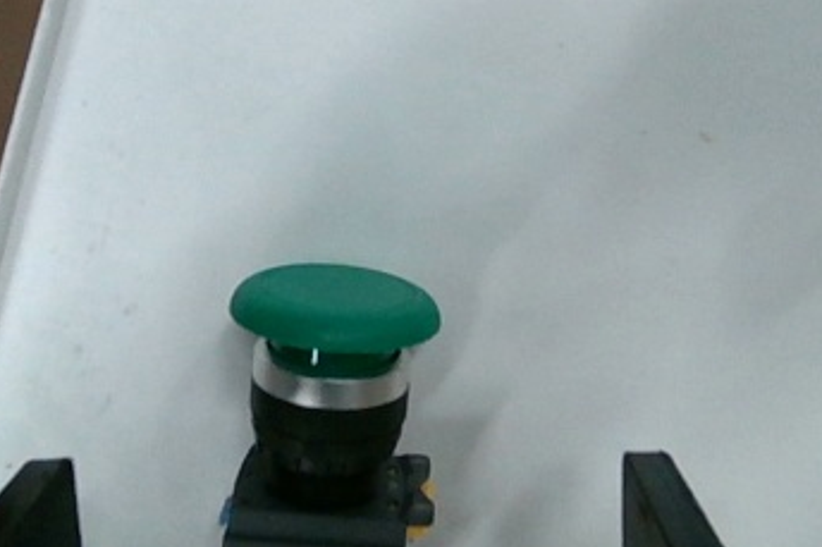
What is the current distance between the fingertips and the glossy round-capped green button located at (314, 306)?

3.0 centimeters

